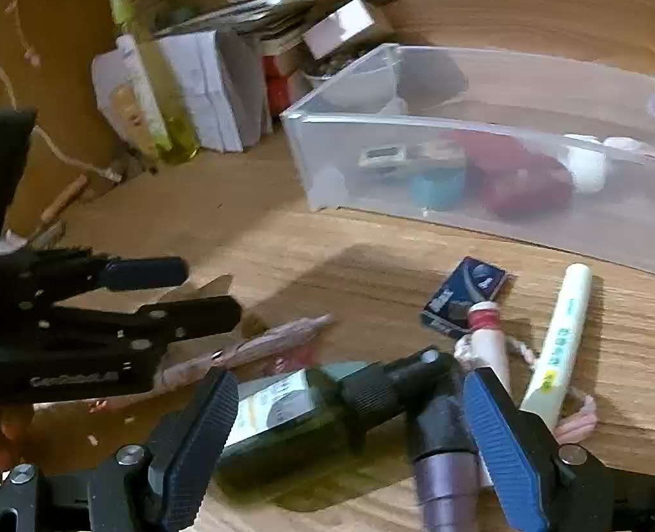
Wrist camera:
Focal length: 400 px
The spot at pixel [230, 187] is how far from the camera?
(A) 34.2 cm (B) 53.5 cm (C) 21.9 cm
A

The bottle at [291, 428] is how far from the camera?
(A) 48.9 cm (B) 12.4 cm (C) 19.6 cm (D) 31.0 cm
B

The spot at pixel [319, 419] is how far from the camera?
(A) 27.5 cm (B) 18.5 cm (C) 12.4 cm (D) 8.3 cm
C

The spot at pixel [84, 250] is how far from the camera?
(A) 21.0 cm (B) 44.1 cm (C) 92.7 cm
A

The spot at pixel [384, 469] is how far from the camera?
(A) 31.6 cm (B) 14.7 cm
B

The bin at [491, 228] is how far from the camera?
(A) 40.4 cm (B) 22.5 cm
B

